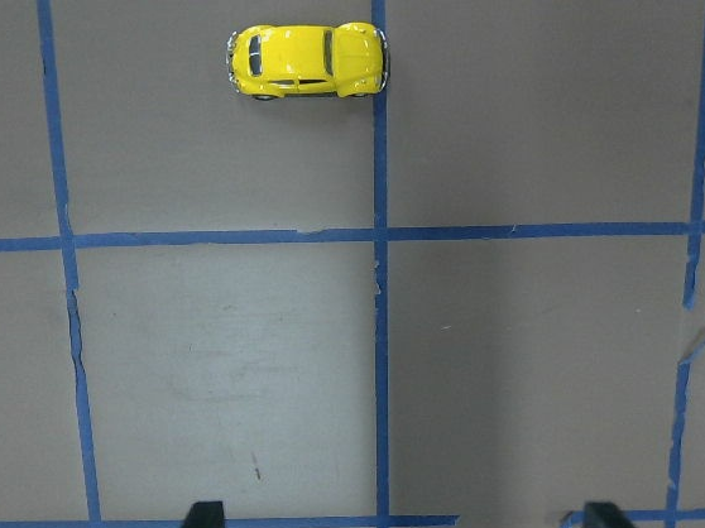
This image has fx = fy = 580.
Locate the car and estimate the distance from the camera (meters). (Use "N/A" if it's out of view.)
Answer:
(307, 61), 0.399m
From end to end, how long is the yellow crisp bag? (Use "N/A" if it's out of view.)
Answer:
N/A
